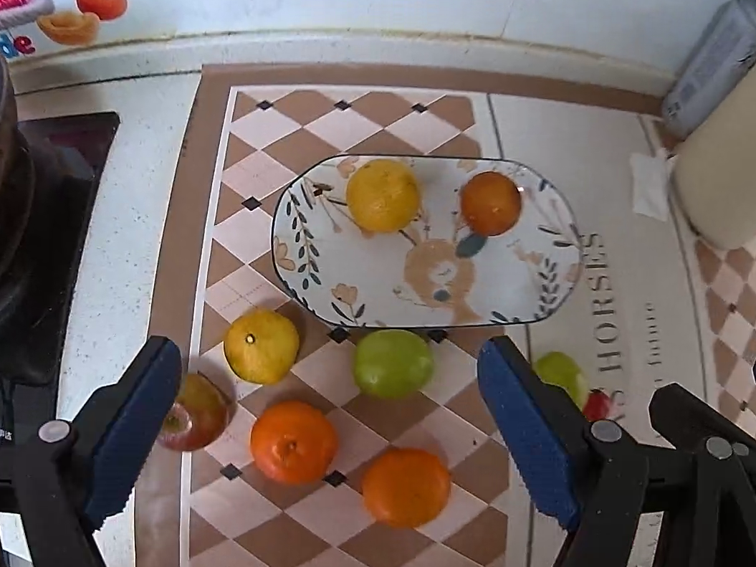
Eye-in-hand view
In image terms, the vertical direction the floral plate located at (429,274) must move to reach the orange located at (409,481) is down.
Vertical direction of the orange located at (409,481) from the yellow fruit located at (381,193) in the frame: down
